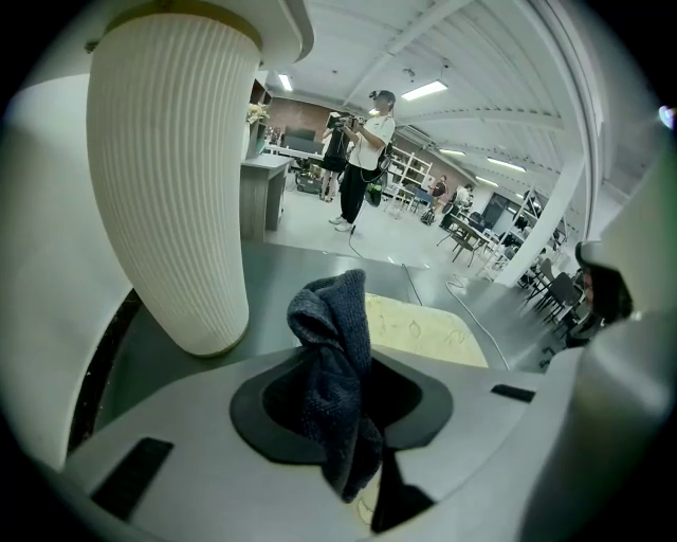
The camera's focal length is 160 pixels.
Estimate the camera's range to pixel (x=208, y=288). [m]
Close to 0.27 metres.

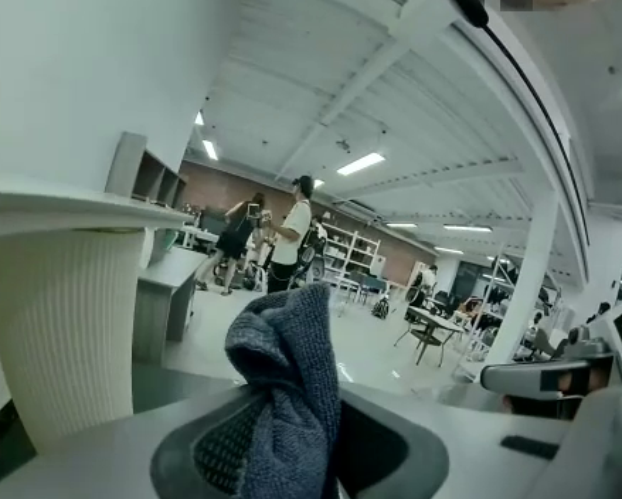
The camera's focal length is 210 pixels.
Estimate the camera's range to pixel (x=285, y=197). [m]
Close to 5.01 metres.

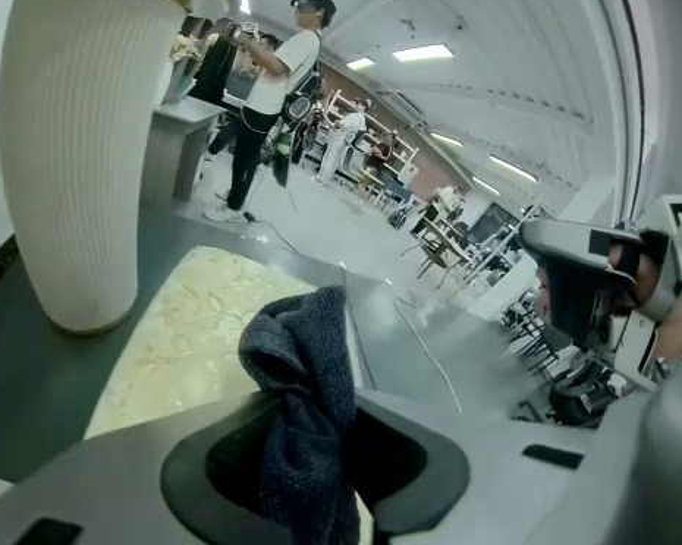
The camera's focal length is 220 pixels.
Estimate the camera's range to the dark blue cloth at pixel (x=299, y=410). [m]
Close to 0.07 metres.

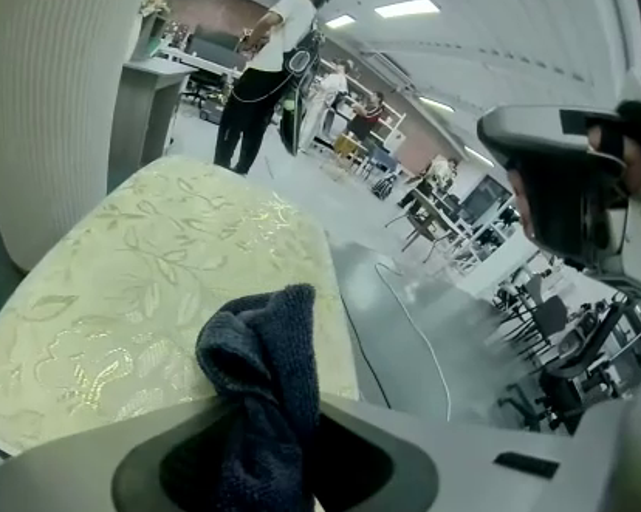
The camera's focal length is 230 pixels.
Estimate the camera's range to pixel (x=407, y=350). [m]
Close to 1.05 metres.

